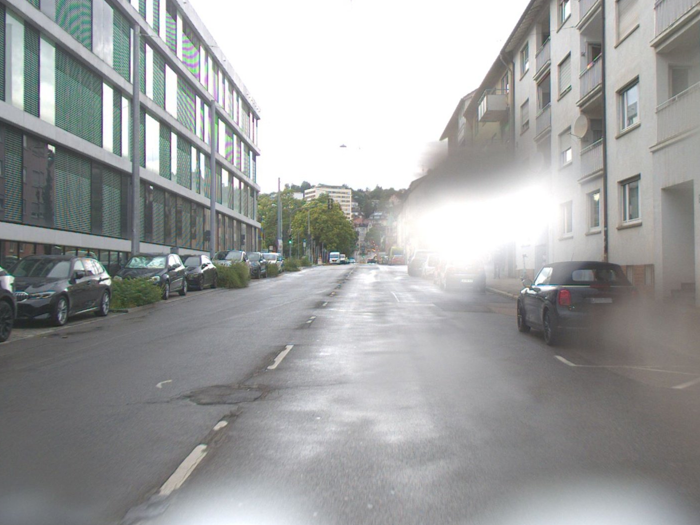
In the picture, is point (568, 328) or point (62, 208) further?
point (62, 208)

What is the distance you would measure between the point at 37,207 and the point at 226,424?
24.1 metres

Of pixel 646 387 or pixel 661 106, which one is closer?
pixel 646 387

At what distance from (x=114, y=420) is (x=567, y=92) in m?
27.6

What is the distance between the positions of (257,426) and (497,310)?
50.2 ft

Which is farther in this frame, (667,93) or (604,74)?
(604,74)

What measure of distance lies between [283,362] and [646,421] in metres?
5.32

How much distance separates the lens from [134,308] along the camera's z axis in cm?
2222

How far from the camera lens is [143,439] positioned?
6.63 meters

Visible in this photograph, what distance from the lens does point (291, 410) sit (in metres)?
7.91

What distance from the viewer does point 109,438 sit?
21.8 ft

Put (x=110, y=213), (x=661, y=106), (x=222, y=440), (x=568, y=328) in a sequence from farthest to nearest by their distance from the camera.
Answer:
(x=110, y=213)
(x=661, y=106)
(x=568, y=328)
(x=222, y=440)

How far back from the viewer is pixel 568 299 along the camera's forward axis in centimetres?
1389

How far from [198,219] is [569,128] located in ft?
100

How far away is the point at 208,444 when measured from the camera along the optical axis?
21.2 ft

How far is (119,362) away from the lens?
11621 millimetres

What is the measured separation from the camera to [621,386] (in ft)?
31.5

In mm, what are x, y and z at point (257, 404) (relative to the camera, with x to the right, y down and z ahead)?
(-924, 1355, 8193)

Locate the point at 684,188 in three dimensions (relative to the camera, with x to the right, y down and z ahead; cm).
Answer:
(897, -188, 2117)

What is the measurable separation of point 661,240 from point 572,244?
980cm

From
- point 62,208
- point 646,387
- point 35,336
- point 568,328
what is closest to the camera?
point 646,387

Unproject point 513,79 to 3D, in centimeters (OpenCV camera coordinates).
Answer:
(891, -954, 4359)

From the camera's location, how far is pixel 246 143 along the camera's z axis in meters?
76.4
